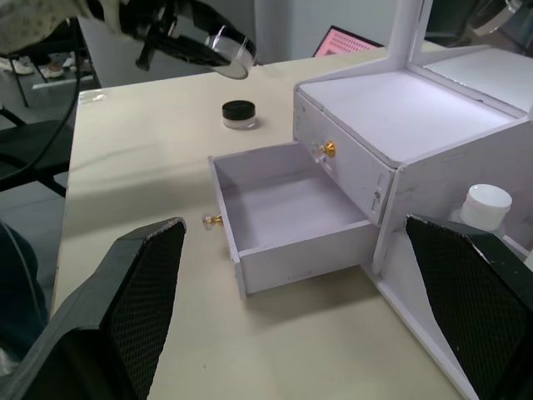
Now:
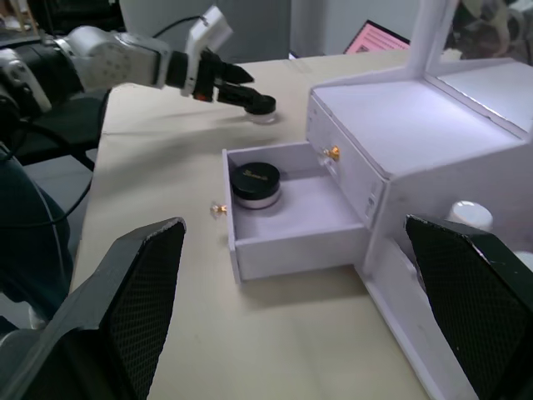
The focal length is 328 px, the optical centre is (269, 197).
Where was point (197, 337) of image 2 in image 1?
[202, 364]
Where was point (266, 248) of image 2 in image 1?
[270, 257]
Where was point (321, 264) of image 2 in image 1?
[328, 268]
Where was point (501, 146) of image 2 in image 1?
[503, 126]
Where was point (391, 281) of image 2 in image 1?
[407, 278]
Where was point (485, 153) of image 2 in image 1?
[491, 134]
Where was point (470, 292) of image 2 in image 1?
on the gripper
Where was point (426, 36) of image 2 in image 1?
[407, 25]
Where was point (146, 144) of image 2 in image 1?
[121, 160]
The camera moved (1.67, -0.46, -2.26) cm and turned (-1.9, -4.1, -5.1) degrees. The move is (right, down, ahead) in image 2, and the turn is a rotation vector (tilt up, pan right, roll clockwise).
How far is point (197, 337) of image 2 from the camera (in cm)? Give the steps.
Same point in image 1: (202, 364)
Lens distortion: small
Corrected for the turn = (202, 364) rotated by (1.9, 4.1, 5.1) degrees = (213, 343)
Shift in x = 213 - 197 = 16 px
Pixels from centre = 213 - 269 = -56 px
Depth = (focal length * move right - pixels from centre * move ahead) / shift = (328 * 1.67 - (-56) * (-2.26)) / 16 = (547.76 - 126.56) / 16 = 421.2 / 16 = 26.3 cm
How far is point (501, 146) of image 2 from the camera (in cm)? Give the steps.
Same point in image 1: (503, 126)
Lens distortion: small
Corrected for the turn = (503, 126) rotated by (1.9, 4.1, 5.1) degrees = (549, 134)
Shift in x = 549 - 501 = 48 px
Pixels from centre = 549 - 269 = 280 px
Depth = (focal length * move right - pixels from centre * move ahead) / shift = (328 * 1.67 - 280 * (-2.26)) / 48 = (547.76 - (-632.8)) / 48 = 1180.56 / 48 = 24.6 cm
